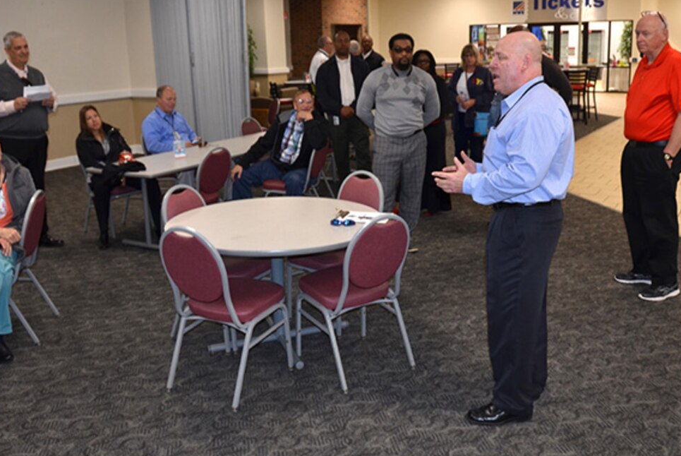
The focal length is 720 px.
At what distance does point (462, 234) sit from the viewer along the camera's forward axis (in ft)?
21.4

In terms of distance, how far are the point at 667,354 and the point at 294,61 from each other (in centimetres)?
1473

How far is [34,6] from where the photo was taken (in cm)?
976

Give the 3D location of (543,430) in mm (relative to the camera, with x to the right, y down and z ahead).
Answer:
(897, 896, 3202)

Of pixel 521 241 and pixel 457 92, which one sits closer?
pixel 521 241

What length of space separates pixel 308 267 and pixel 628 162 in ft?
7.48

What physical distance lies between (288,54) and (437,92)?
1182cm

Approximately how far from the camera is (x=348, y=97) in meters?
7.53

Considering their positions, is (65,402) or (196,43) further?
(196,43)

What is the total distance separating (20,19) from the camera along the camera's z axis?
9609 millimetres

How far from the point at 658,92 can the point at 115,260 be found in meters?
4.28

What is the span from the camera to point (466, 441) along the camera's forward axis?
3.14 metres

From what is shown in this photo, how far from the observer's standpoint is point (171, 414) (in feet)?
11.2

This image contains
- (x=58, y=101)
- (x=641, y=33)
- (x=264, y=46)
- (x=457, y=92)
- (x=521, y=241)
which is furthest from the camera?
(x=264, y=46)

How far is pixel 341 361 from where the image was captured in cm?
398

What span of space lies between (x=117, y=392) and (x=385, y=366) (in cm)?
140

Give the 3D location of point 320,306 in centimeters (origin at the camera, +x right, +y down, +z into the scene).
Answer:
(-10, 39, 361)

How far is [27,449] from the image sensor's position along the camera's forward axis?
10.3 feet

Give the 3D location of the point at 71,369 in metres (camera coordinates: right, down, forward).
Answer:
(-1.47, 0.77, 3.94)

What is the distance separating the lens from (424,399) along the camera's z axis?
3.52 metres

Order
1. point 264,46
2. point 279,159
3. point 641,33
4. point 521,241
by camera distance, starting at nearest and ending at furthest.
point 521,241 → point 641,33 → point 279,159 → point 264,46

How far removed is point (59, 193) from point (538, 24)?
15.9 metres

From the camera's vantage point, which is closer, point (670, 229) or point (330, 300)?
point (330, 300)
